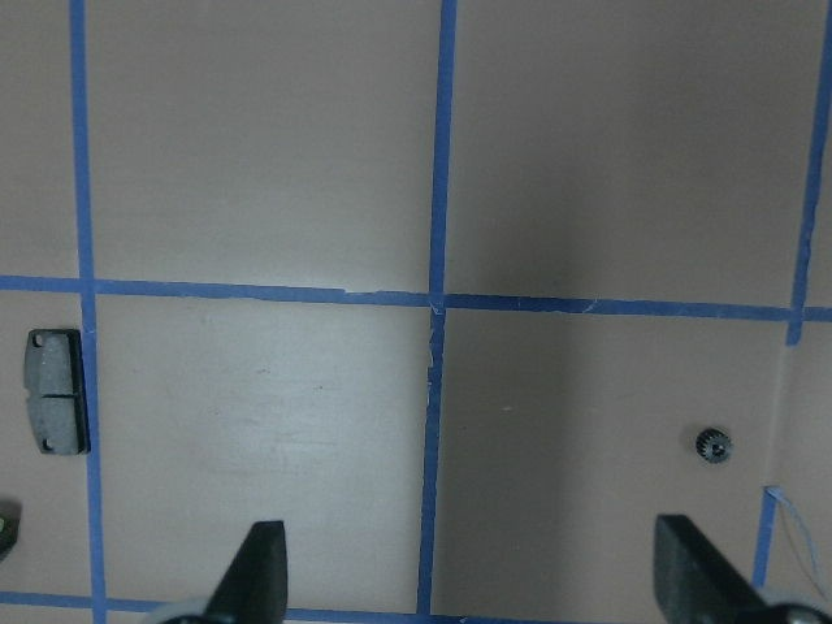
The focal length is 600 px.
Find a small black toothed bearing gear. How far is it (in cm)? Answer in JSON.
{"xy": [715, 447], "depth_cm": 41.6}
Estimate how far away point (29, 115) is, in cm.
39.9
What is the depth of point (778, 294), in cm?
40.6
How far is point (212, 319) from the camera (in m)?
0.416
